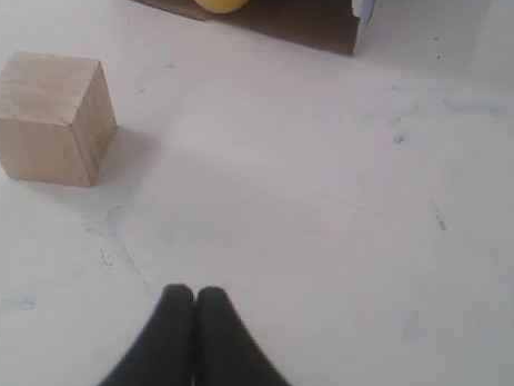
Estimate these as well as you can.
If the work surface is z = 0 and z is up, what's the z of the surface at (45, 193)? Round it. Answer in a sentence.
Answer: It's 0 in up.
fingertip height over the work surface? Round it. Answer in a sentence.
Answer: I'd estimate 7 in.
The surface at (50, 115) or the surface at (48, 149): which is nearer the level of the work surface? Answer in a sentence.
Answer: It's the surface at (48, 149).
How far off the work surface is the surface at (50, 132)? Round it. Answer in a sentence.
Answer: It's 2 in up.
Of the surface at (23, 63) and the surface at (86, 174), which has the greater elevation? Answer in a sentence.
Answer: The surface at (23, 63) is higher.
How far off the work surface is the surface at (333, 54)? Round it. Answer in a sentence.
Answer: It's 0 in up.
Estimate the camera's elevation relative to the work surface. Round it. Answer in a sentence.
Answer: It's 11 in up.
